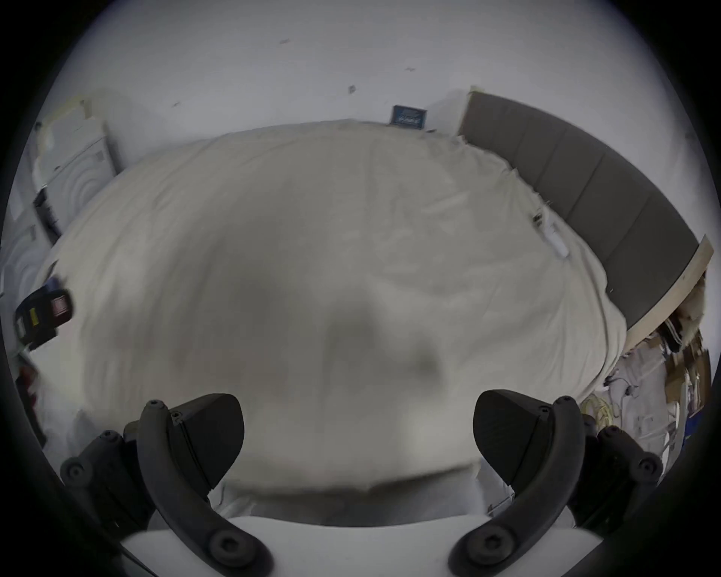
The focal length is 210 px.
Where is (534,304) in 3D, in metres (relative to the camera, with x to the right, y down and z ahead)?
(0.258, 0.023, 0.248)

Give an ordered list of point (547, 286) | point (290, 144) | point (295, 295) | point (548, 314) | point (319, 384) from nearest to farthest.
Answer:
point (319, 384) < point (295, 295) < point (548, 314) < point (547, 286) < point (290, 144)

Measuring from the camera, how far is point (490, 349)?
20.4 centimetres

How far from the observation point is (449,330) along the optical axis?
21.4cm

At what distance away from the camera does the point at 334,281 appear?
0.233 metres

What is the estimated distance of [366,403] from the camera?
0.164 meters

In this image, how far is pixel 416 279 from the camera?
9.81 inches

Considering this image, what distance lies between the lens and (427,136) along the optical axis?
28.95 inches

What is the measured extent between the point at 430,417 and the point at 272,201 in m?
0.364

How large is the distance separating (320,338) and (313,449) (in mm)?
99

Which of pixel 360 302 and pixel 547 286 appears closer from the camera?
pixel 360 302

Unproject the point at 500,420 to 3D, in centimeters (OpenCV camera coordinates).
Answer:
(5.5, 5.1, 6.1)

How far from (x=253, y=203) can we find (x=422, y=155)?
1.602ft

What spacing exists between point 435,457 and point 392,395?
2.79 inches

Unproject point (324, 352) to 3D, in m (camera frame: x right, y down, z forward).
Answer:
(-0.033, 0.057, 0.186)

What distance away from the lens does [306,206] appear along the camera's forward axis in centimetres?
31.1

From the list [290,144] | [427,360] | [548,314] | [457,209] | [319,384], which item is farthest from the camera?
[290,144]

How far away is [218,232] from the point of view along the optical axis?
25.8 cm

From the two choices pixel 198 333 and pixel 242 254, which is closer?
pixel 198 333

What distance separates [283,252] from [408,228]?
0.596ft

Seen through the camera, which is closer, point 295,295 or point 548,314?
point 295,295

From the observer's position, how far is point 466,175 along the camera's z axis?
0.477 m

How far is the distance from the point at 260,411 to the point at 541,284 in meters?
0.423
